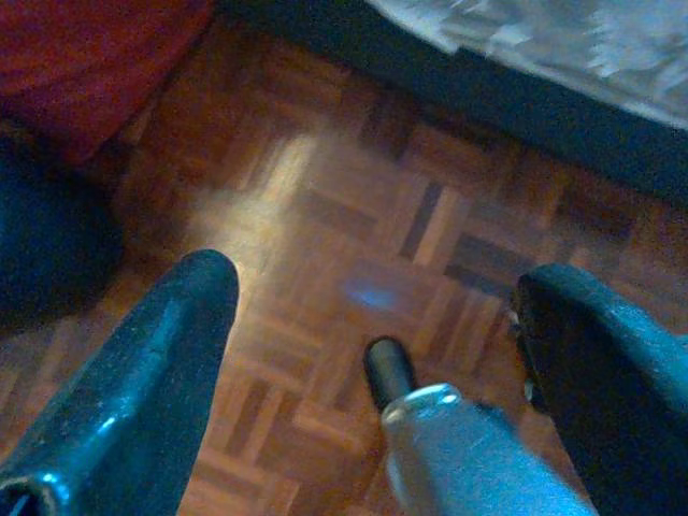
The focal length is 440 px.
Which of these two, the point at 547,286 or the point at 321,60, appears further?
the point at 321,60

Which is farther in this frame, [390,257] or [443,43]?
[390,257]

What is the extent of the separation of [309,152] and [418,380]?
385mm

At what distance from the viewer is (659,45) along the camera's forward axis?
1.196 feet

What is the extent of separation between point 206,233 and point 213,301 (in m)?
0.608

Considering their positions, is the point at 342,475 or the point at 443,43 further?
the point at 342,475

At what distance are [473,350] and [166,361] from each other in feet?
2.152

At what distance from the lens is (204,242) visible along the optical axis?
66.2cm

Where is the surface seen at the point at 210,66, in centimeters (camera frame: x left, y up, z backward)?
(20.6, 29.0, -65.4)

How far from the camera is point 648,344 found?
0.065 meters

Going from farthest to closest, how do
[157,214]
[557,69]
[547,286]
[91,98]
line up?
[157,214]
[91,98]
[557,69]
[547,286]

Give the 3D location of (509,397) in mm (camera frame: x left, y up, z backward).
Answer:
(-246, -210, -667)

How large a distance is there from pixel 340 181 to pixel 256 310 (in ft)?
0.765

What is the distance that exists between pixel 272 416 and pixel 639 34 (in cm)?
63.0

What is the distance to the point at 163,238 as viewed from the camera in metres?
0.658

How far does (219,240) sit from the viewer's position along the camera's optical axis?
0.661m

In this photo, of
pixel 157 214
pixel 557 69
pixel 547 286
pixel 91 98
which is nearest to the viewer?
pixel 547 286

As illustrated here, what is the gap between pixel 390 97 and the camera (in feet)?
2.199

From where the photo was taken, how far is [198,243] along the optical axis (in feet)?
2.166

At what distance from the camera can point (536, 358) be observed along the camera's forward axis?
93mm

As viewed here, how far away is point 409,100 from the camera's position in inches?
26.45

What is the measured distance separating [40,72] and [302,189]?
342mm

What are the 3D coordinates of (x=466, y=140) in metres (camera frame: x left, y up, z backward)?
(-0.183, 0.184, -0.675)
